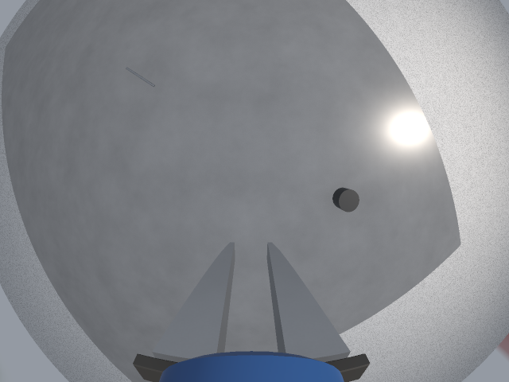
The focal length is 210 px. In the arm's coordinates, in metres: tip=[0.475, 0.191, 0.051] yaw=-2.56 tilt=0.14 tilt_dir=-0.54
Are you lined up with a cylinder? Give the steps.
Cylinder: pixel (346, 199)
Spot straight below the gripper: (255, 221)
Offset right in the image ≈ 0.097 m
Offset up in the image ≈ 0.029 m
Image right, in the arm's axes = (cos(yaw), sin(yaw)) = (cos(-2.56), sin(-2.56)) = (-0.836, -0.549)
Image up, in the arm's axes = (-sin(yaw), cos(yaw)) = (0.549, -0.836)
Move = offset right × image right + offset up × image up = 0.097 × (-0.836, -0.549) + 0.029 × (0.549, -0.836) = (-0.065, -0.077) m
New position = tip + move = (0.475, 0.191) + (-0.065, -0.077) = (0.410, 0.114) m
Length of the move = √((-0.065)² + (-0.077)²) = 0.101 m
Lined up (within 0.02 m)? 0.101 ≥ 0.02, so no
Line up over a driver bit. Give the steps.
Driver bit: pixel (140, 76)
Spot straight below the gripper: (255, 221)
Offset right in the image ≈ -0.150 m
Offset up in the image ≈ 0.183 m
Image right, in the arm's axes = (cos(yaw), sin(yaw)) = (cos(-2.56), sin(-2.56)) = (-0.836, -0.549)
Image up, in the arm's axes = (-sin(yaw), cos(yaw)) = (0.549, -0.836)
Move = offset right × image right + offset up × image up = -0.150 × (-0.836, -0.549) + 0.183 × (0.549, -0.836) = (0.226, -0.071) m
New position = tip + move = (0.475, 0.191) + (0.226, -0.071) = (0.701, 0.120) m
Length of the move = √(0.226² + (-0.071)²) = 0.237 m
Lined up before the move (within 0.02 m)? 0.237 ≥ 0.02, so no
